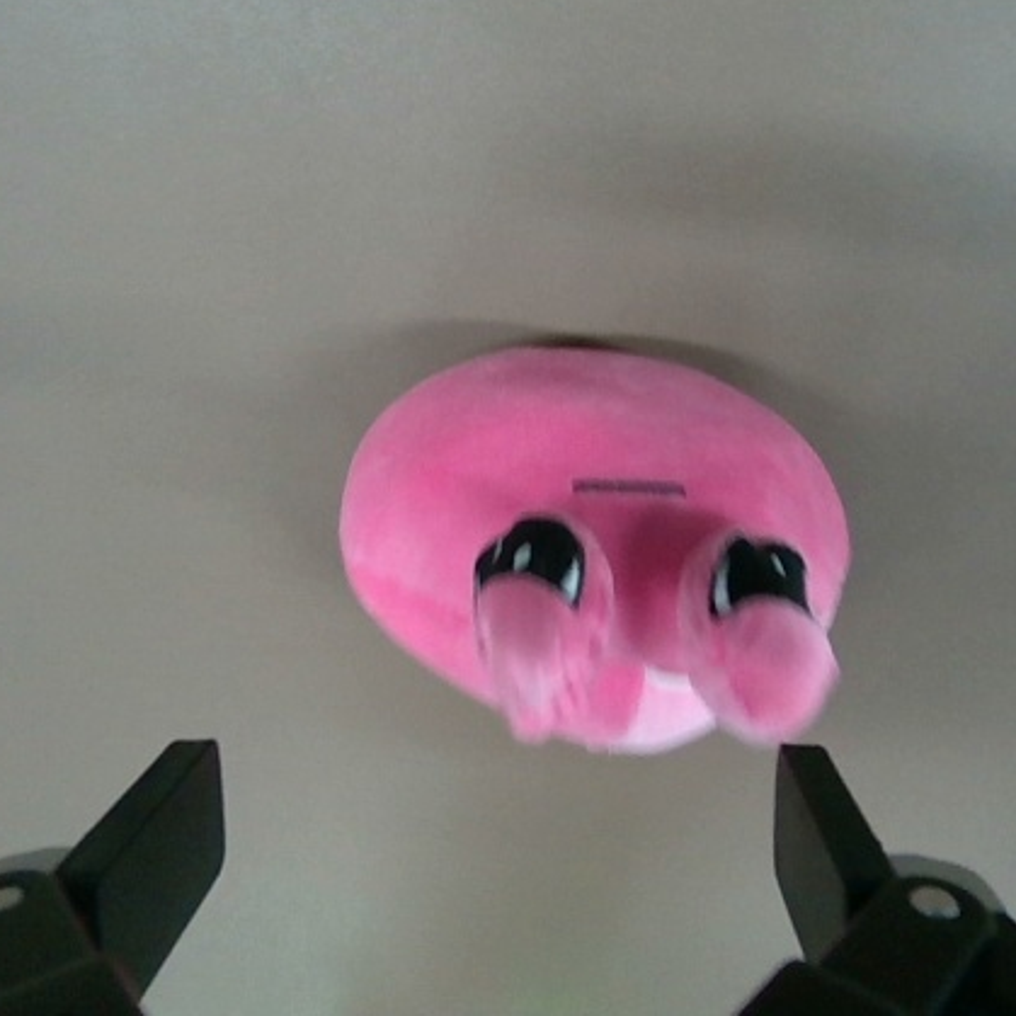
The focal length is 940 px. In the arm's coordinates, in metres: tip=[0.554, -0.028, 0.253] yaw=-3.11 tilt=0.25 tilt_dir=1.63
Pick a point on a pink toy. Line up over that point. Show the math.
Pink toy: at (590, 532)
Where the gripper would land: (515, 553)
Gap right in the image ~ 0.021 m
Gap up in the image ~ -0.002 m
Image right, in the arm's axes = (cos(yaw), sin(yaw)) = (cos(-3.11), sin(-3.11)) = (-1.000, -0.032)
Image up, in the arm's axes = (-sin(yaw), cos(yaw)) = (0.032, -1.000)
Move = gap right * image right + gap up * image up = 0.021 * (-1.000, -0.032) + (-0.002) * (0.032, -1.000) = (-0.021, 0.001) m
Goal = tip + move = (0.554, -0.028) + (-0.021, 0.001) = (0.533, -0.027) m
Length of the move = sqrt((-0.021)**2 + 0.001**2) = 0.021 m
Already lined up (within 0.02 m)? 0.021 >= 0.02, so no
